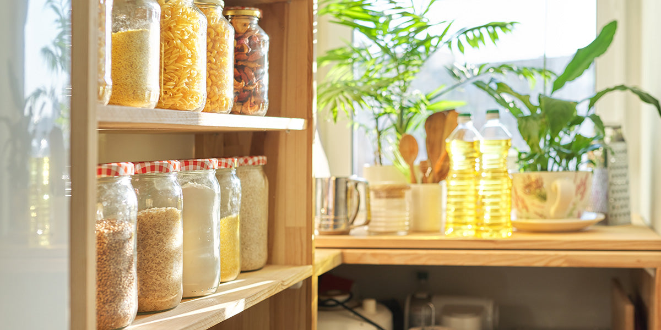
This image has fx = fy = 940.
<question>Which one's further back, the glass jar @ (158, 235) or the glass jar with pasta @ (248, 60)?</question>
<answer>glass jar with pasta</answer>
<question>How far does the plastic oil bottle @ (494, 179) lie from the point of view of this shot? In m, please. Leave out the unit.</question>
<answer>1.93</answer>
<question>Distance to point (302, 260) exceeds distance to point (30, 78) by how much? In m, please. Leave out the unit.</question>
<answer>0.68</answer>
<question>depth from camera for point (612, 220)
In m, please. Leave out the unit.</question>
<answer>2.08</answer>
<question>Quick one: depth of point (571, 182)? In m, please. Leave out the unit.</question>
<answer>1.92</answer>
